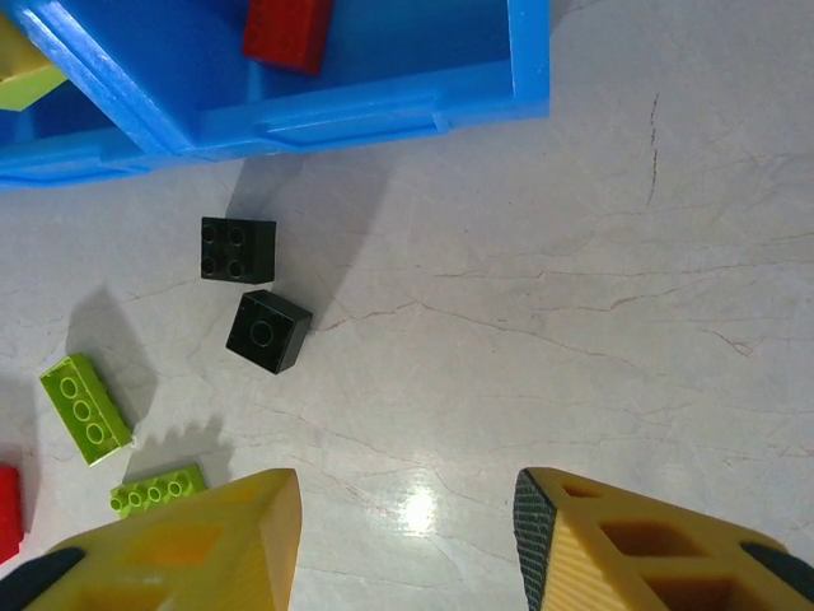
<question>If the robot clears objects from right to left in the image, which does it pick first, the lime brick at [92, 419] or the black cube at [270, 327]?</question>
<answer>the black cube</answer>
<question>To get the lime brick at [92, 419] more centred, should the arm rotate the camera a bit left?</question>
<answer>yes</answer>
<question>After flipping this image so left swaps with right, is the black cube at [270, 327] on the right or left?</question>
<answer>right</answer>
